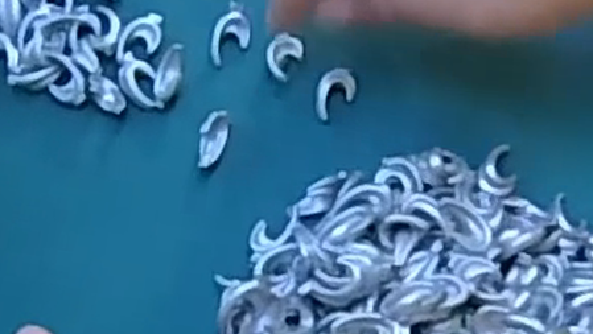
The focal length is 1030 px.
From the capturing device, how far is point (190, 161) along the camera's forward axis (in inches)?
13.23

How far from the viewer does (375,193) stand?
0.312 metres

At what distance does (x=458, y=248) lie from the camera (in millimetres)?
297

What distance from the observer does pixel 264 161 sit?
1.103ft

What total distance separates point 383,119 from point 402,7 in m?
0.050

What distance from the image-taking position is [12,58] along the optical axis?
351 millimetres

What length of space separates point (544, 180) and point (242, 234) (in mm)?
98

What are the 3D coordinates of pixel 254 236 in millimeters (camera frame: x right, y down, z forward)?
(-13, 22, 321)

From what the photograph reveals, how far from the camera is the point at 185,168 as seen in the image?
1.100 feet

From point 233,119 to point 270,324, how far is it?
0.078m

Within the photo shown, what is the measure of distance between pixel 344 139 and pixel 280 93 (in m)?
0.027

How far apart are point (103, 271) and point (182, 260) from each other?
0.025 meters

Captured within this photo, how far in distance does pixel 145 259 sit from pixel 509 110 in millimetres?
130

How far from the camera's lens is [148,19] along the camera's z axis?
356 mm

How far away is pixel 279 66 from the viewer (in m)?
0.348

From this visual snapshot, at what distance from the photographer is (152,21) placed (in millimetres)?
356

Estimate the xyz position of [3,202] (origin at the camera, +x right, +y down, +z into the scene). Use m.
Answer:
(-0.095, 0.011, 0.338)

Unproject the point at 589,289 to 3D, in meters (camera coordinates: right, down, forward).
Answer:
(0.088, 0.037, 0.309)
